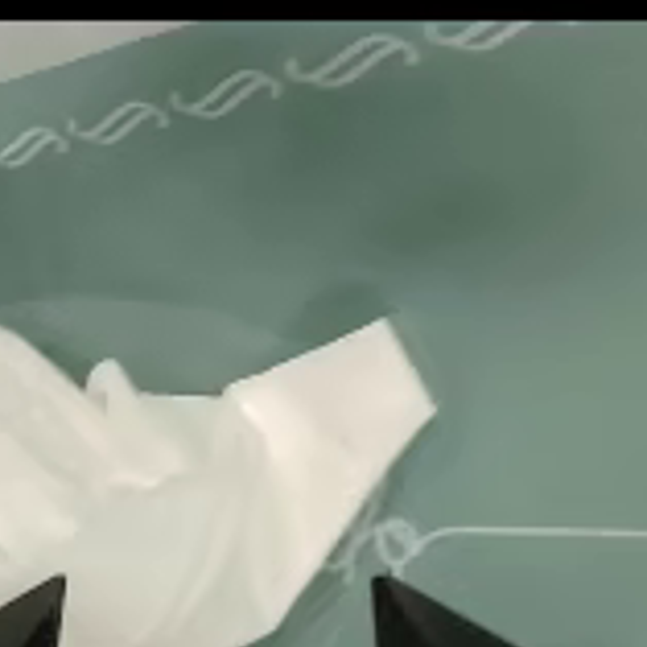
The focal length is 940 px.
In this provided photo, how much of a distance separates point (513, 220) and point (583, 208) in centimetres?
1.5

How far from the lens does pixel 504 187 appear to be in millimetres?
231

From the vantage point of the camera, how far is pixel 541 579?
0.780 feet

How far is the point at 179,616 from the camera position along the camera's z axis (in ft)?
0.86

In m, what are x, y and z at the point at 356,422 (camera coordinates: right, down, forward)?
(0.009, 0.026, 0.252)

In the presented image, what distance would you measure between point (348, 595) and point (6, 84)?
181 mm

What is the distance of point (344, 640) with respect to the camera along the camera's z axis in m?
0.27

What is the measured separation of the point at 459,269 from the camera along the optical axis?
23.7cm

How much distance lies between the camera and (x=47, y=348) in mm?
293

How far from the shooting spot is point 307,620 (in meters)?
0.27

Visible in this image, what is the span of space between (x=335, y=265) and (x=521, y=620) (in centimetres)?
10.2

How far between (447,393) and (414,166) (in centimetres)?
5.6

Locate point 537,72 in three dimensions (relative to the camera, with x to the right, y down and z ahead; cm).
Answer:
(4.7, -5.5, 22.5)

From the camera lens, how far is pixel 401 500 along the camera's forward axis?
0.821 ft

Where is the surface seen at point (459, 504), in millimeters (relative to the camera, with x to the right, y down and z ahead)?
(35, 46, 244)

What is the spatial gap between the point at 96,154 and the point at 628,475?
0.547 ft

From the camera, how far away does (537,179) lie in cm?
22.7
